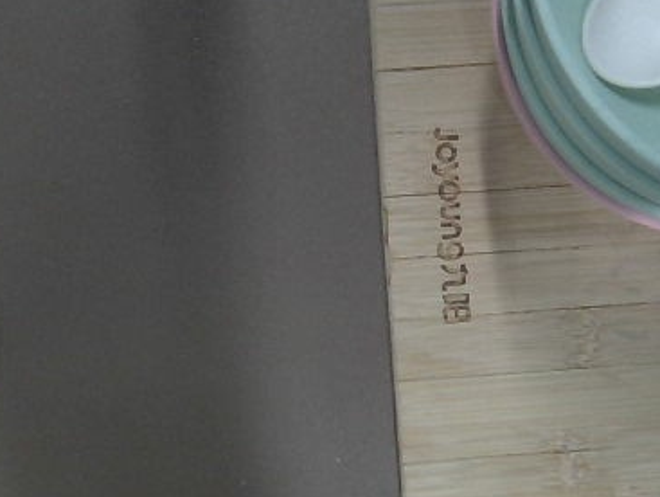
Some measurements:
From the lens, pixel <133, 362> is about 31.9 centimetres away.
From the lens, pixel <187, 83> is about 31.7 centimetres away.
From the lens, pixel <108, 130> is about 31.8 centimetres away.
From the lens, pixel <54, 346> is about 32.0 centimetres away.
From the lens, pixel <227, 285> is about 31.7 centimetres away.
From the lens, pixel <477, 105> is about 29.8 centimetres away.
